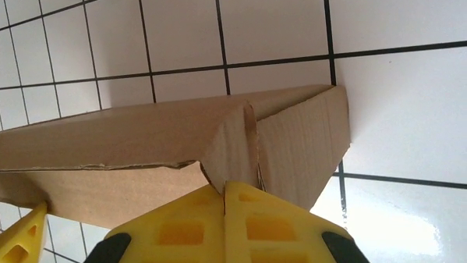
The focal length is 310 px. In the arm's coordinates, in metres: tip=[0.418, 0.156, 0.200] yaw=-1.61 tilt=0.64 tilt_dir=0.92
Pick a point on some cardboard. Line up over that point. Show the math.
Cardboard: at (294, 137)
Going straight down, the gripper lands at: (266, 166)
Offset right in the image ~ 0.000 m
Offset up in the image ~ 0.002 m
Image right, in the arm's axes = (cos(yaw), sin(yaw)) = (cos(-1.61), sin(-1.61)) = (-0.039, -0.999)
Image up, in the arm's axes = (-sin(yaw), cos(yaw)) = (0.999, -0.039)
Move = offset right * image right + offset up * image up = 0.000 * (-0.039, -0.999) + 0.002 * (0.999, -0.039) = (0.002, 0.000) m
Goal = tip + move = (0.418, 0.156) + (0.002, 0.000) = (0.420, 0.156) m
Distance to move = sqrt(0.002**2 + 0.000**2) = 0.002 m
Lined up to begin with (within 0.02 m)? 0.002 < 0.02, so yes
